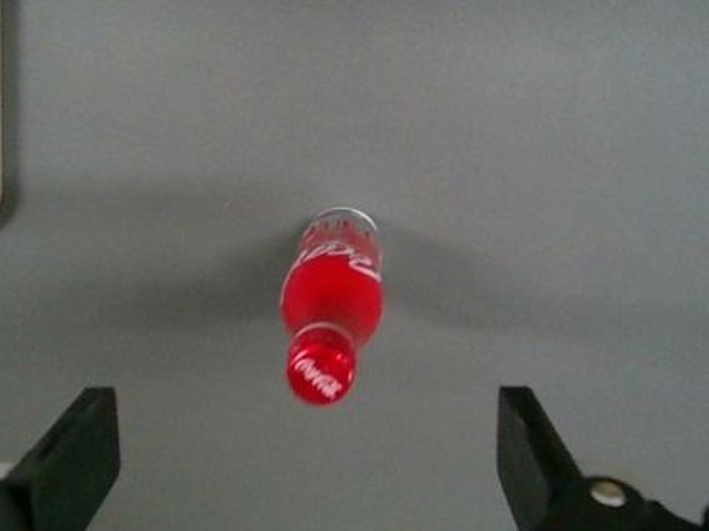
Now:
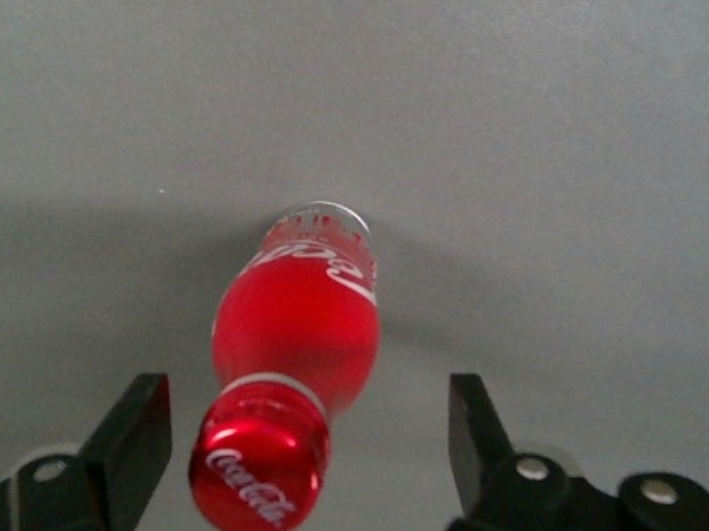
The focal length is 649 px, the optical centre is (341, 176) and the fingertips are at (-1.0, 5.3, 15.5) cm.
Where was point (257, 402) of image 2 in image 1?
[318, 337]
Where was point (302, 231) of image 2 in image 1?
[331, 234]
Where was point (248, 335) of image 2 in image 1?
[306, 305]
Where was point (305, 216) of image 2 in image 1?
[331, 221]
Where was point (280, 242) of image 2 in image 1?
[317, 243]
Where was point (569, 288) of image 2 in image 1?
[521, 262]
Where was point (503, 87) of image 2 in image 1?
[467, 120]
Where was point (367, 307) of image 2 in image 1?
[376, 285]
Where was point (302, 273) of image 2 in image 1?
[334, 266]
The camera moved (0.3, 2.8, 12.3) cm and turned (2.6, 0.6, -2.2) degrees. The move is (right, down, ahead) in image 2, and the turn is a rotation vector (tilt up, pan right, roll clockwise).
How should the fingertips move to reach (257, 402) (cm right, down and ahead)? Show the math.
Same point in image 1: (318, 337)
Lens distortion: small
Corrected for the turn = (318, 337) rotated by (-2.6, -0.6, 2.2) degrees = (304, 368)
Disparity in x = 304 − 257 = 47 px
Pixels from centre = 304 − 341 = -37 px
Depth = (focal length × move right − pixels from centre × move ahead) ÷ disparity = (649 × 0.3 − (-37) × 12.3) ÷ 47 = (194.7 − (-455.1)) ÷ 47 = 649.8 ÷ 47 = 13.8 cm
Right of the camera = (x − centre x) × depth ÷ focal length = (257 − 341) × 13.8 ÷ 649 = -1.8 cm
Down from the camera = (y − centre y) × depth ÷ focal length = (402 − 176) × 13.8 ÷ 649 = 4.8 cm
From the fingertips = (right, down, depth) − fingertips = (-1.8, 4.8, 13.8) − (-1.0, 5.3, 15.5) = (-0.8, -0.5, -1.7) cm
Between the fingers? yes
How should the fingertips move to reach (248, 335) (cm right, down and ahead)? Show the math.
Same point in image 1: (306, 305)
Lens distortion: small
Corrected for the turn = (306, 305) rotated by (-2.6, -0.6, 2.2) degrees = (293, 334)
Disparity in x = 293 − 248 = 45 px
Pixels from centre = 293 − 341 = -48 px
Depth = (focal length × move right − pixels from centre × move ahead) ÷ disparity = (649 × 0.3 − (-48) × 12.3) ÷ 45 = (194.7 − (-590.4)) ÷ 45 = 785.1 ÷ 45 = 17.4 cm
Right of the camera = (x − centre x) × depth ÷ focal length = (248 − 341) × 17.4 ÷ 649 = -2.5 cm
Down from the camera = (y − centre y) × depth ÷ focal length = (335 − 176) × 17.4 ÷ 649 = 4.3 cm
From the fingertips = (right, down, depth) − fingertips = (-2.5, 4.3, 17.4) − (-1.0, 5.3, 15.5) = (-1.5, -1.0, 1.9) cm
Between the fingers? no
